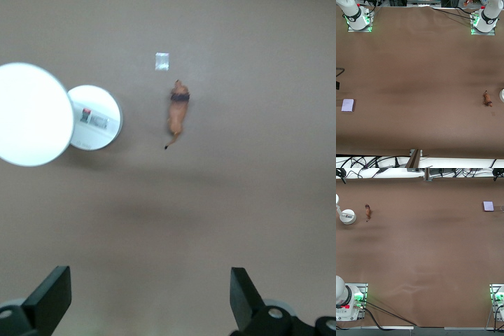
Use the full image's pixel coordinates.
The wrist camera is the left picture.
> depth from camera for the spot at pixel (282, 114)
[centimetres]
54.2 cm.
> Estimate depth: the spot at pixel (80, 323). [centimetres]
65.4 cm.
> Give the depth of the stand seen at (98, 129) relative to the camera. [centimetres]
51.2 cm.
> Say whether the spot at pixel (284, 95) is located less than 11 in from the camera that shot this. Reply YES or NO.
NO.
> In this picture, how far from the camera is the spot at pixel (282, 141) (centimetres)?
55.6 cm.
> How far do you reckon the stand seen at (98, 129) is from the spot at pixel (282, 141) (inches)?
14.6 in.
